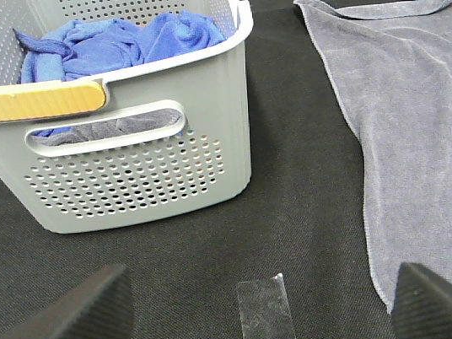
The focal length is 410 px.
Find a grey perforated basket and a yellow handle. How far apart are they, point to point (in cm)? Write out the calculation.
Grey perforated basket: pixel (190, 164), depth ≈ 38.7 cm
Yellow handle: pixel (43, 99), depth ≈ 29.0 cm
Difference across the image ≈ 9.3 cm
Depth difference = 38.7 - 29.0 = 9.7 cm
Distance = √(difference across the image² + depth difference²) = √(9.3² + 9.7²) = 13.4 cm
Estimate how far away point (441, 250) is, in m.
0.40
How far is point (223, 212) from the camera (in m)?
0.44
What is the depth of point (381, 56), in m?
0.60
